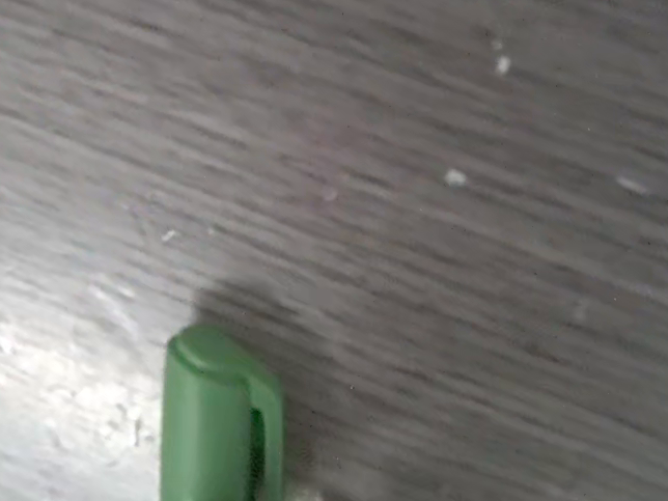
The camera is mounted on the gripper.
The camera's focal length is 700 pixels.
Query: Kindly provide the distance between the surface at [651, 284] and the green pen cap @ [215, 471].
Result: Approximately 6.2 centimeters
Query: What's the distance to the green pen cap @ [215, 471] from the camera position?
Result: Approximately 9.4 centimeters
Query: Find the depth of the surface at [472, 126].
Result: Approximately 9.1 centimeters
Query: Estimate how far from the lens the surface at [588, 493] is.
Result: Approximately 10.5 centimeters
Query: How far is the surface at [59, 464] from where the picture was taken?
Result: Approximately 10.8 centimeters
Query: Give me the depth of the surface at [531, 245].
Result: Approximately 9.5 centimeters
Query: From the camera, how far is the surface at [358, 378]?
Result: Approximately 10.2 centimeters
